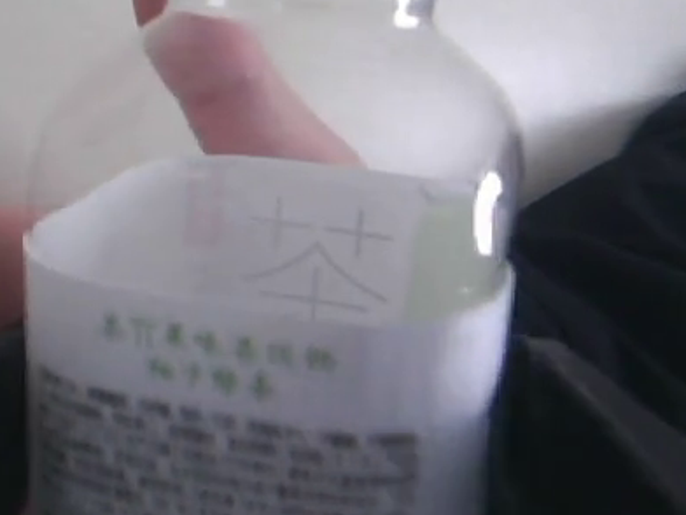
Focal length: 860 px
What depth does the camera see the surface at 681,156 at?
The camera is 34.2cm from the surface at 681,156.
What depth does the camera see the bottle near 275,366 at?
The camera is 9.2cm from the bottle near 275,366.
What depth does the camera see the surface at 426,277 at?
The camera is 9.7cm from the surface at 426,277.
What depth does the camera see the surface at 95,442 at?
The camera is 9.6cm from the surface at 95,442.
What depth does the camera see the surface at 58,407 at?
The camera is 9.8cm from the surface at 58,407.
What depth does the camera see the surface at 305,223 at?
The camera is 9.4cm from the surface at 305,223.
